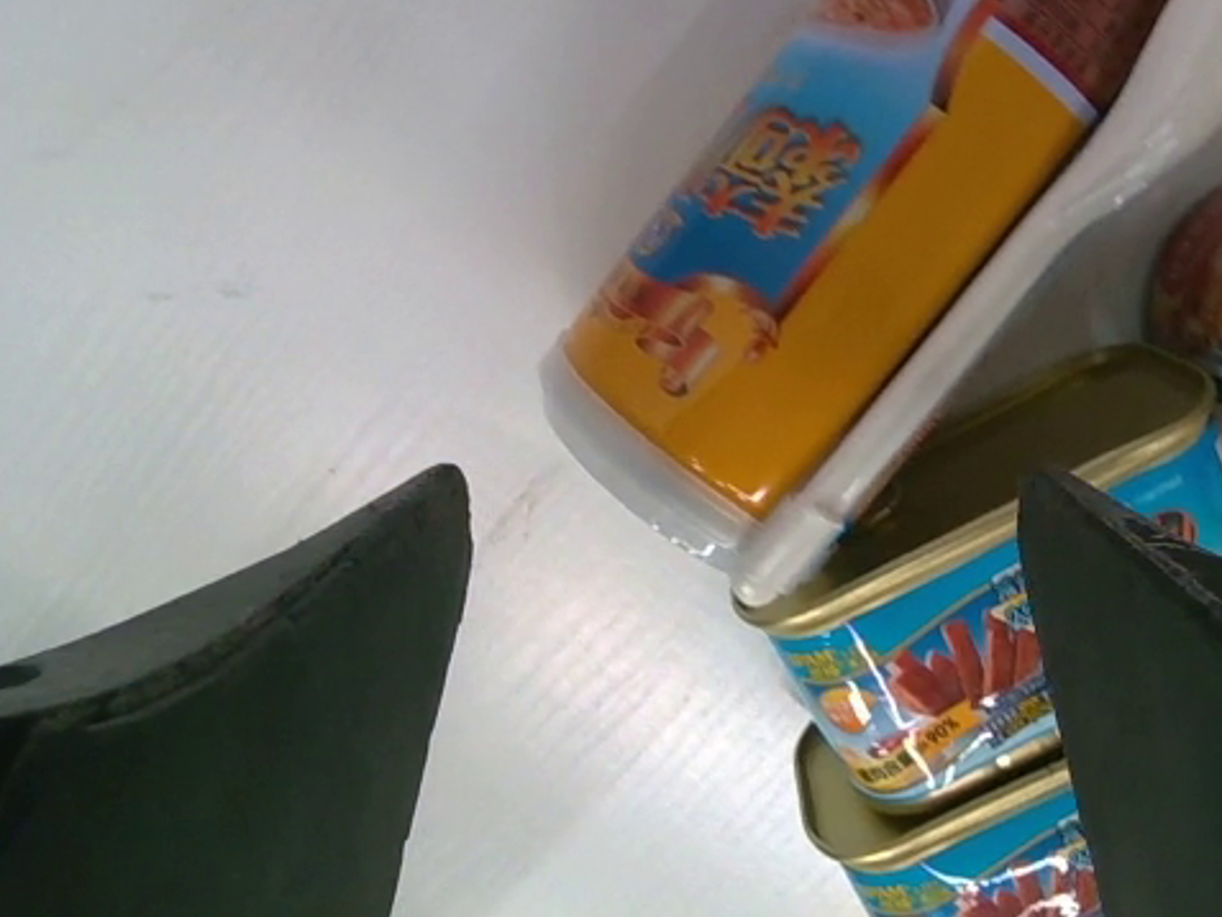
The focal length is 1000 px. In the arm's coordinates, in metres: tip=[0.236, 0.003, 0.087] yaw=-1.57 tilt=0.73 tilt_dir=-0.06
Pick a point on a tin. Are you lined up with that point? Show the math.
Tin: at (910, 649)
Where the gripper would land if lowered straight down: (738, 475)
Offset right in the image ≈ 0.031 m
Offset up in the image ≈ -0.037 m
Image right, in the arm's axes = (cos(yaw), sin(yaw)) = (cos(-1.57), sin(-1.57)) = (0.001, -1.000)
Image up, in the arm's axes = (-sin(yaw), cos(yaw)) = (1.000, 0.001)
Move = offset right × image right + offset up × image up = 0.031 × (0.001, -1.000) + (-0.037) × (1.000, 0.001) = (-0.037, -0.031) m
New position = tip + move = (0.236, 0.003) + (-0.037, -0.031) = (0.199, -0.028) m
Distance to move = √((-0.037)² + (-0.031)²) = 0.048 m
Lined up (within 0.02 m)? 0.048 ≥ 0.02, so no
